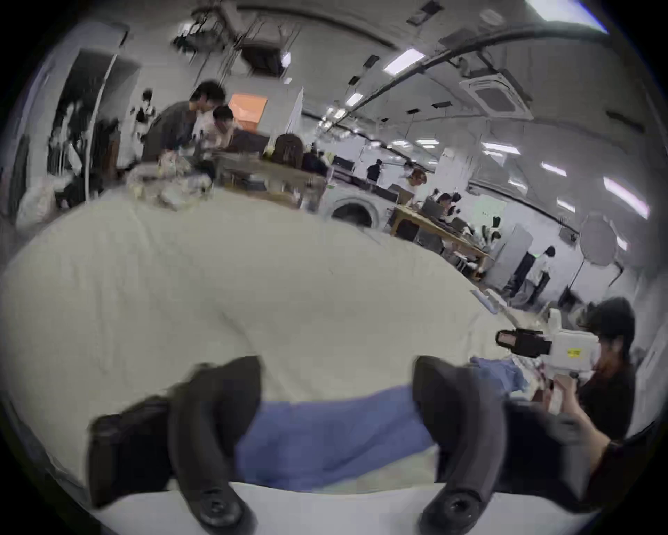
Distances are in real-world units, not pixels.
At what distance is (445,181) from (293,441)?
728.0 centimetres

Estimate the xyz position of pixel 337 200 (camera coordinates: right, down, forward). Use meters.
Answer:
(0.023, -0.508, 1.439)

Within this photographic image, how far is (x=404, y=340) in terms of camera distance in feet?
1.31

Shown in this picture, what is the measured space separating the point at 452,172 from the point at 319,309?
723.0 centimetres

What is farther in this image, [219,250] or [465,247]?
[465,247]

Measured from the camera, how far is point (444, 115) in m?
5.35

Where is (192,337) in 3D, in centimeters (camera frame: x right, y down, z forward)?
(-19.3, 9.4, 21.5)

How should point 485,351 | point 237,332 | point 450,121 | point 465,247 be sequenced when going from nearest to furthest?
point 237,332 < point 485,351 < point 465,247 < point 450,121

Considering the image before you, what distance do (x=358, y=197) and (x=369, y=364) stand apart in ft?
4.42

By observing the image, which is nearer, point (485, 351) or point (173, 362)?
point (173, 362)

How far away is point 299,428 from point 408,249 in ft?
3.68

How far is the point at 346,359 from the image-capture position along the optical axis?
30.0 centimetres

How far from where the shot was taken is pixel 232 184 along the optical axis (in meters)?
1.57

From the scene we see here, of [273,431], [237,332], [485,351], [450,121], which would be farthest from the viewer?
[450,121]

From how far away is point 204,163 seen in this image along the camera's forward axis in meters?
1.22

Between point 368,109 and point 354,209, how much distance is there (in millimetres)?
7616

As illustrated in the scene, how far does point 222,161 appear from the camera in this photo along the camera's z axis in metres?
1.23

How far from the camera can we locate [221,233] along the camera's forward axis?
1.541 feet

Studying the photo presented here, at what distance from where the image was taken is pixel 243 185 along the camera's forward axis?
5.375 ft

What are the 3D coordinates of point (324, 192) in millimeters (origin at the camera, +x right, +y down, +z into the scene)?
(-69, -552, 1382)

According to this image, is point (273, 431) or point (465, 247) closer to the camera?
point (273, 431)

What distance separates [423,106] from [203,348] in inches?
359.13

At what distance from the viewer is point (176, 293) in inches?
10.04
